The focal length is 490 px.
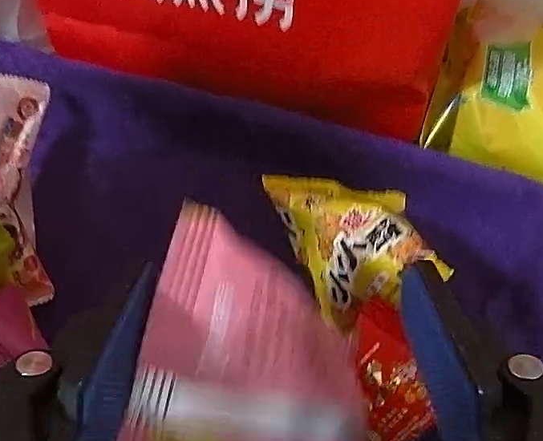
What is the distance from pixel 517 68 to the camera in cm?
22.3

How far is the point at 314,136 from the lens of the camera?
0.22m

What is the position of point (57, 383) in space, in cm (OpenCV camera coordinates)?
(-3.6, 2.9, 7.6)

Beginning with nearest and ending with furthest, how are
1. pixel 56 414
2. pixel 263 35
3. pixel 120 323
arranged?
pixel 56 414 < pixel 120 323 < pixel 263 35

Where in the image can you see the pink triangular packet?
(231, 399)

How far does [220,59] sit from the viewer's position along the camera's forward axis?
228 millimetres

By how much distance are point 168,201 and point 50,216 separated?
0.204 feet

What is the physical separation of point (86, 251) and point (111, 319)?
140mm

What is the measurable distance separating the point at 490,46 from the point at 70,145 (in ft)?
0.77

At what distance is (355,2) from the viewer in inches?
6.93

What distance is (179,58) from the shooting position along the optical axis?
0.24 meters

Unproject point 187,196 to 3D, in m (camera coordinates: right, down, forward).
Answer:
(-0.041, -0.011, 0.238)

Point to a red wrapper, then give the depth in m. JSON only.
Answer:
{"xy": [391, 383], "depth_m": 0.154}

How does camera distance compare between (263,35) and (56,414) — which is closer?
(56,414)

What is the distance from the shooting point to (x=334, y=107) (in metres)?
0.23

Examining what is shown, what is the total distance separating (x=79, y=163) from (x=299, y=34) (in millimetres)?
134

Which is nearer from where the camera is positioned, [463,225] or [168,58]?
[463,225]

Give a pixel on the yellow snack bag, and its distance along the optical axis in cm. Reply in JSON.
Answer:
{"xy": [351, 247], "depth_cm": 17.2}

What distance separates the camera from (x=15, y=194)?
0.693ft

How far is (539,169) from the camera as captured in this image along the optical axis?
22.2 cm
